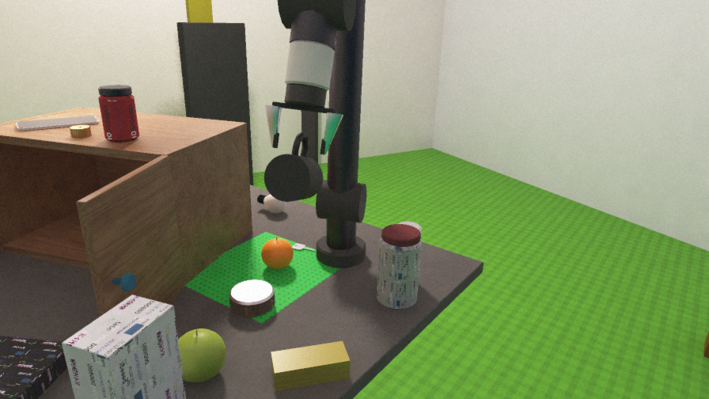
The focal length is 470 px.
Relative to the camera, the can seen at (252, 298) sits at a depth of 86.7 cm.
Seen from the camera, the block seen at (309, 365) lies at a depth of 70.8 cm.
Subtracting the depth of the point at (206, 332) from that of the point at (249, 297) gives 15.5 cm.
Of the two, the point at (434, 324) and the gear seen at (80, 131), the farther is the point at (434, 324).
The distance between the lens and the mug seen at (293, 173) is 67.0 cm.
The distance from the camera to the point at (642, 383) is 182.8 cm.
